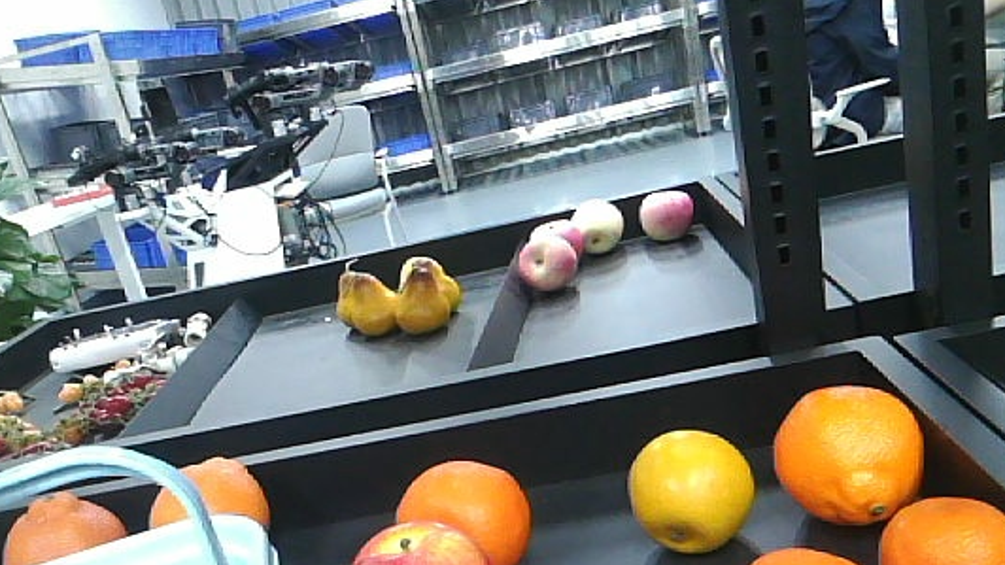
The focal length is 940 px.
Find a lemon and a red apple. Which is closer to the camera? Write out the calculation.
Lemon: at (688, 477), depth ≈ 62.0 cm
Red apple: at (407, 562), depth ≈ 54.8 cm
Compare the depths: 54.8 < 62.0
Closer: red apple
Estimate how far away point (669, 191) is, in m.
1.453
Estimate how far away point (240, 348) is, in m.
1.390
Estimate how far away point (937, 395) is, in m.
0.643
